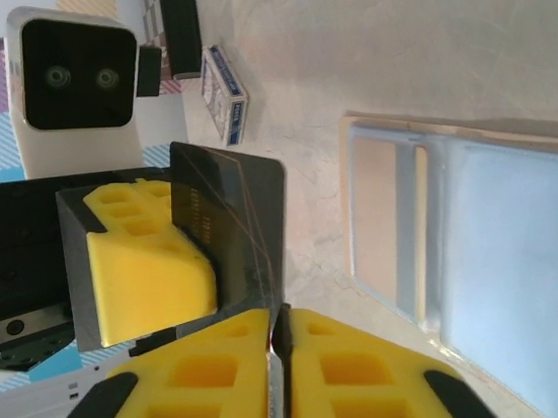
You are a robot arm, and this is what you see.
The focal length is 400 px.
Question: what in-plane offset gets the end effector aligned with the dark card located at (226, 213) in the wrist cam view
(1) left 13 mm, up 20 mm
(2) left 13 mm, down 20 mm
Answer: 1

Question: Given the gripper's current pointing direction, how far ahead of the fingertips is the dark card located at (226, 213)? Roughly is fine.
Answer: 19 mm

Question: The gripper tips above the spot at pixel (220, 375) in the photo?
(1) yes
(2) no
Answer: 1

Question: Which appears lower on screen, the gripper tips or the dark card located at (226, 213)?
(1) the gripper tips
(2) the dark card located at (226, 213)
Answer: 1

